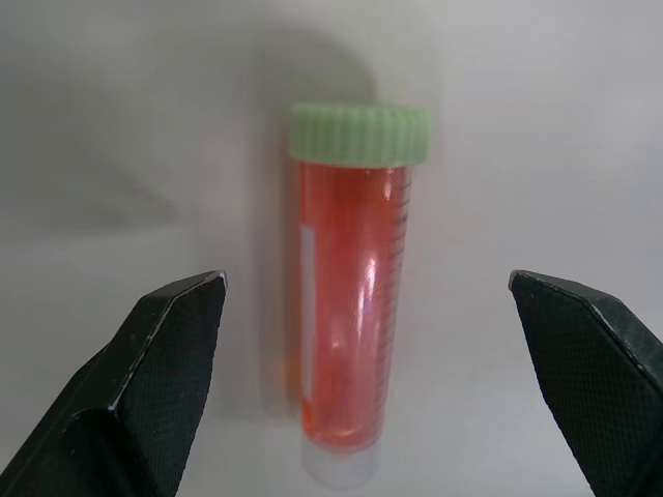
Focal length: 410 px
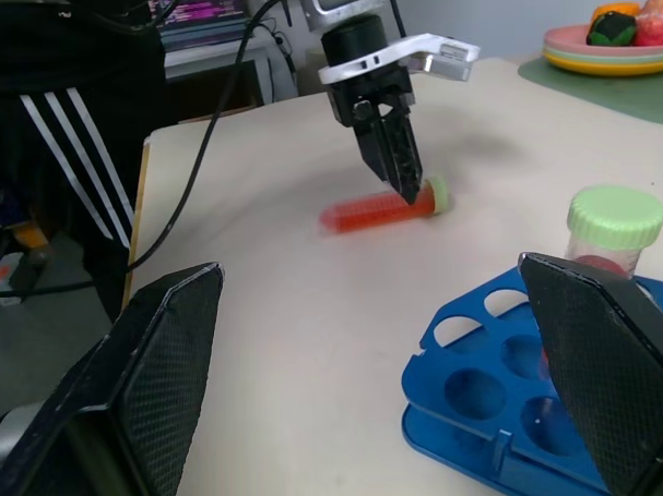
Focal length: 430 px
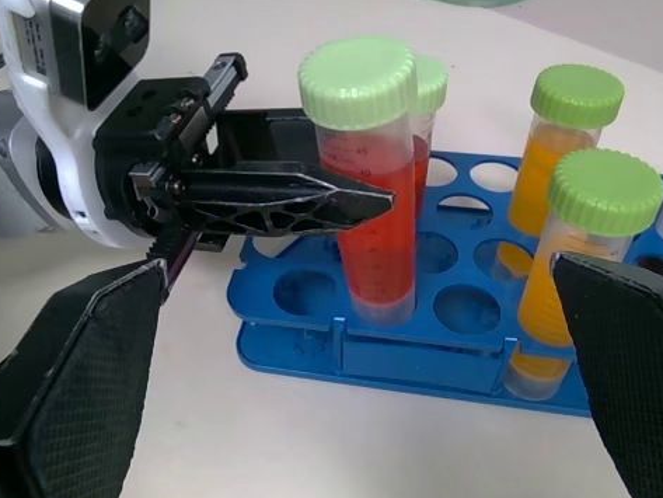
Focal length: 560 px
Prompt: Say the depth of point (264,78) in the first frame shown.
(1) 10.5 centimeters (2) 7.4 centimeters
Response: 1

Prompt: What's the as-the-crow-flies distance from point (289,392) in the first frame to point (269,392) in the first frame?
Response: 0.7 centimeters

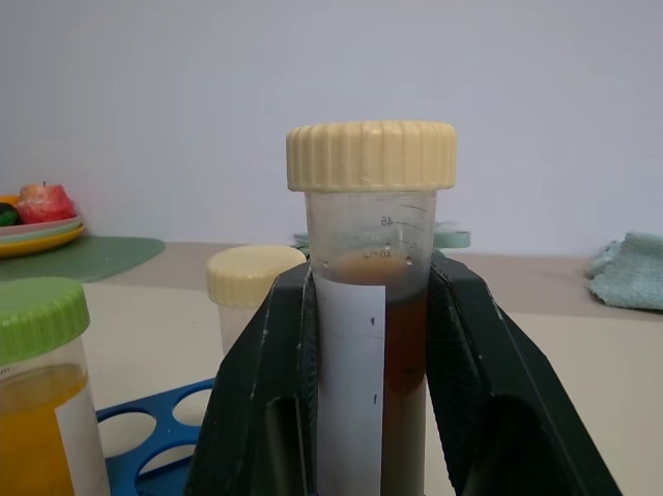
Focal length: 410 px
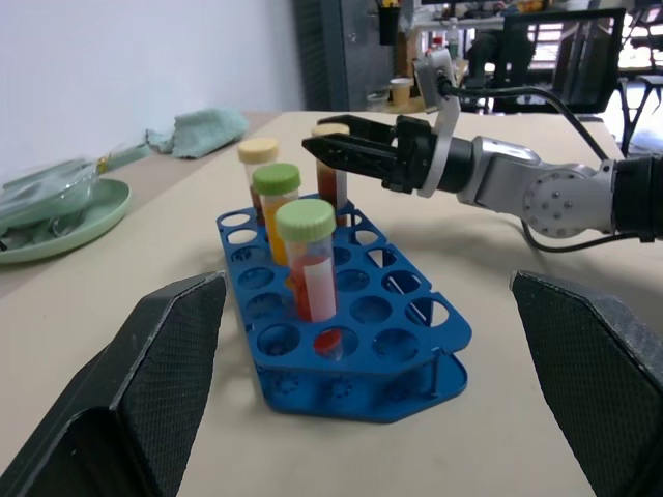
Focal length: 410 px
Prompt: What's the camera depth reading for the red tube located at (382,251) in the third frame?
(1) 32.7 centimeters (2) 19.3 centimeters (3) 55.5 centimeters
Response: 2

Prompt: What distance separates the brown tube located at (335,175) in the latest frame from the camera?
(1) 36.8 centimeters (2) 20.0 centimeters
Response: 1

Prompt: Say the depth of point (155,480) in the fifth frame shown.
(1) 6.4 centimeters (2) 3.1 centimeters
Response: 1

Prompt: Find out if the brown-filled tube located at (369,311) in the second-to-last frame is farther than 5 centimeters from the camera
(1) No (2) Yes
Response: 2

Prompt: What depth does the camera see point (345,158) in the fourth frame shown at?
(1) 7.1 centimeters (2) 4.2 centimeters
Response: 1

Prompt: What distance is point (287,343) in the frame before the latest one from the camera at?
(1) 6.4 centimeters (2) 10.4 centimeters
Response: 1

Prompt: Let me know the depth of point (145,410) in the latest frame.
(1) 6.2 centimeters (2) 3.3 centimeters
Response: 1

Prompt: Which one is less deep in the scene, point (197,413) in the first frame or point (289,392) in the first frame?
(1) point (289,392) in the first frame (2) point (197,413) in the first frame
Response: 2

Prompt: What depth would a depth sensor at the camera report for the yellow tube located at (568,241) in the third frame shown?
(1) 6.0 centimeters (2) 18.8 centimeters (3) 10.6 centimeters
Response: 2

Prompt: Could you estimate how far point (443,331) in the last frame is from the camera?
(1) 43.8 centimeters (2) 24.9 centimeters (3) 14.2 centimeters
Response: 2

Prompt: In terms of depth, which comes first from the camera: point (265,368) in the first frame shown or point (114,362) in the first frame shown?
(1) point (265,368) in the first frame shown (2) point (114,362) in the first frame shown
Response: 2

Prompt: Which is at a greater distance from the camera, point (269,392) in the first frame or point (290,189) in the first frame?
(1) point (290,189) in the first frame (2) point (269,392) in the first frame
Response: 2

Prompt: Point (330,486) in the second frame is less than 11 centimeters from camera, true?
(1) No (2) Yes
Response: 1

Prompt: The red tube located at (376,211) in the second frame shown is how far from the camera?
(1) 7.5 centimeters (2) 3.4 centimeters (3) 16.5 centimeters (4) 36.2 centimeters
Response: 4

